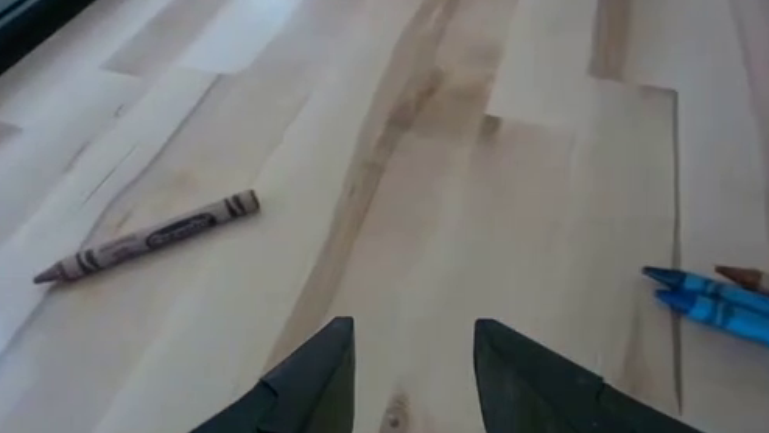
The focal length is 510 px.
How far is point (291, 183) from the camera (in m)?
0.23
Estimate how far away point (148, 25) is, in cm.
31.3
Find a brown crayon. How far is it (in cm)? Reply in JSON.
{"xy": [150, 237], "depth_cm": 20.4}
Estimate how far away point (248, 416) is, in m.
0.06
